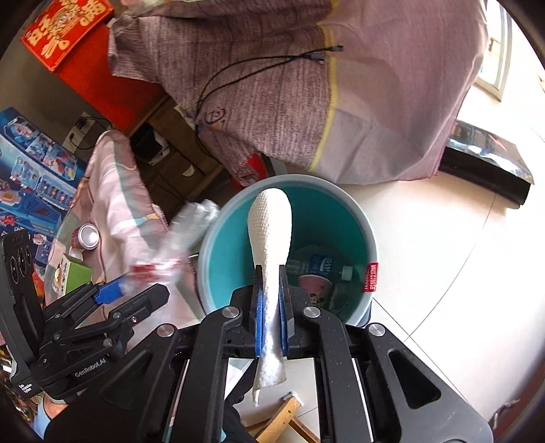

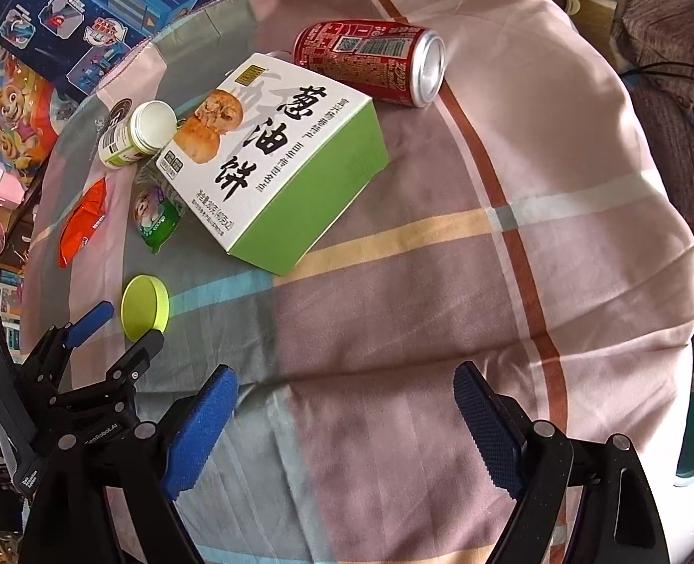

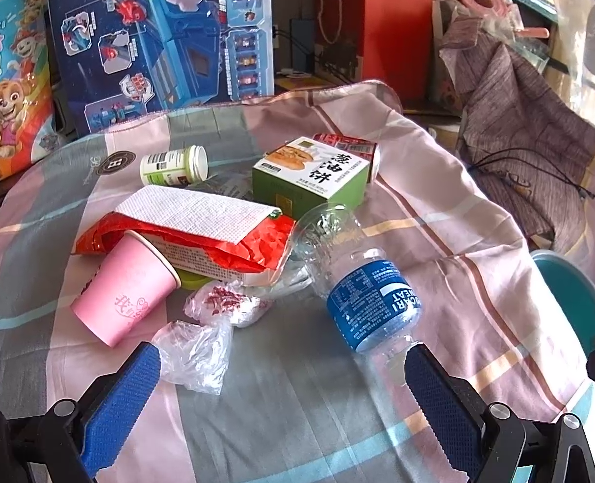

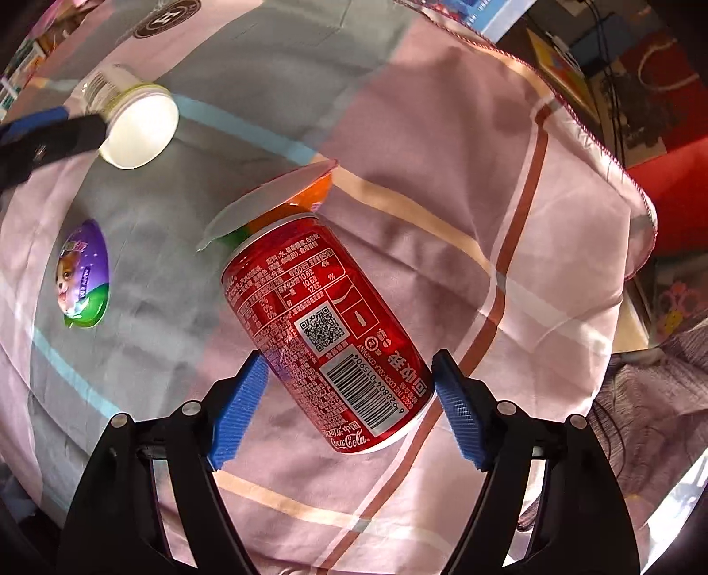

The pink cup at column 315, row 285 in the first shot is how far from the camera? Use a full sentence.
From the look of it, the pink cup at column 315, row 285 in the first shot is 15.2 in from the camera.
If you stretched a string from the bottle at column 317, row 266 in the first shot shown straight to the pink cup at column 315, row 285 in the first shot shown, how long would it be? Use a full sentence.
distance from the bottle at column 317, row 266 in the first shot shown to the pink cup at column 315, row 285 in the first shot shown is roughly 1.6 in
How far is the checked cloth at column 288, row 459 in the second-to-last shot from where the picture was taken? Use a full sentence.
The checked cloth at column 288, row 459 in the second-to-last shot appears at a camera distance of 6.6 in.
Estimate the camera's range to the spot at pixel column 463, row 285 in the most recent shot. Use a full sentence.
The spot at pixel column 463, row 285 in the most recent shot lies at roughly 5.7 in from the camera.
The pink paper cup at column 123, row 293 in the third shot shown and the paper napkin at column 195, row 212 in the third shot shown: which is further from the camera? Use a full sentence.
Comparing how far the pink paper cup at column 123, row 293 in the third shot shown and the paper napkin at column 195, row 212 in the third shot shown are from the camera, the farther is the paper napkin.
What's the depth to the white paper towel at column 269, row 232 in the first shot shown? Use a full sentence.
From where the picture was taken, the white paper towel at column 269, row 232 in the first shot shown is about 4.9 in away.
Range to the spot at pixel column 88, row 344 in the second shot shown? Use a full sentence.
The estimated depth of the spot at pixel column 88, row 344 in the second shot shown from the camera is 9.1 in.
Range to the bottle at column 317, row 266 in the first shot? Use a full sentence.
The distance from the camera to the bottle at column 317, row 266 in the first shot is 16.1 in.
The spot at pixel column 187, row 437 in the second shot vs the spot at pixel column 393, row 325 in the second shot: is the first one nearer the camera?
Yes.
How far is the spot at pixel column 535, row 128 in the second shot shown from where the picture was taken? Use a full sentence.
Looking through the camera, the spot at pixel column 535, row 128 in the second shot shown is about 5.9 in away.
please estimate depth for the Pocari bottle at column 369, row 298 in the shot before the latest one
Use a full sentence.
The distance between the lens and the Pocari bottle at column 369, row 298 in the shot before the latest one is 8.0 in.
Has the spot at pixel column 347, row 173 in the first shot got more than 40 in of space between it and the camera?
No.
